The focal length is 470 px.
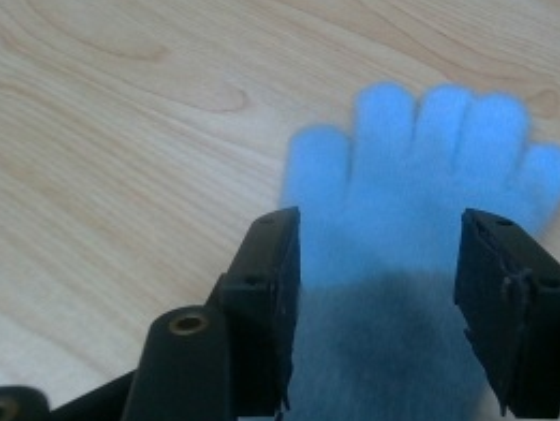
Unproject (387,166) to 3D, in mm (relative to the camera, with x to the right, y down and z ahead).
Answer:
(33, -13, 140)

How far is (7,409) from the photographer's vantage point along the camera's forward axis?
5.9 cm

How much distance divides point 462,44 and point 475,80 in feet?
0.061

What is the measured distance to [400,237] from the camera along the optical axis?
11.8 cm

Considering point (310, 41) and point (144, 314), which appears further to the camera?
point (310, 41)

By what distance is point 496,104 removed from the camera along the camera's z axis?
145mm

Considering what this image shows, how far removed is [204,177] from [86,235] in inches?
1.62

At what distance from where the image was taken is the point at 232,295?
75 mm

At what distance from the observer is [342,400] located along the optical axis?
0.320 ft

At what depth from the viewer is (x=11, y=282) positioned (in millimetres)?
151

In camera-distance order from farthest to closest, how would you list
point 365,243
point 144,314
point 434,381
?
point 144,314
point 365,243
point 434,381

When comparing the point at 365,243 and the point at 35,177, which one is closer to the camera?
the point at 365,243

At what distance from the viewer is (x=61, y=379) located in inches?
5.34

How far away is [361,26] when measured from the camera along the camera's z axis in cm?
18.3

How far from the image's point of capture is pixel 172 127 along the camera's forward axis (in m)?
0.171

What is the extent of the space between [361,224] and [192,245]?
0.183ft

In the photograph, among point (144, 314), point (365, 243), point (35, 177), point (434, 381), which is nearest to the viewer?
point (434, 381)

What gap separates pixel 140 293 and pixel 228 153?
0.176ft

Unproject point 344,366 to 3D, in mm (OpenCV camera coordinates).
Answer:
(14, 34, 101)

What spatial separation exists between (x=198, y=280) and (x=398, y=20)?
4.97 inches

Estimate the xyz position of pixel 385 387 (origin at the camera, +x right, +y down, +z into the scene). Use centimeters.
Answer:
(2.3, 3.8, 9.8)

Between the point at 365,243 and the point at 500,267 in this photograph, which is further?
the point at 365,243

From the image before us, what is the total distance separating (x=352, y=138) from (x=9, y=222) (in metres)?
0.114
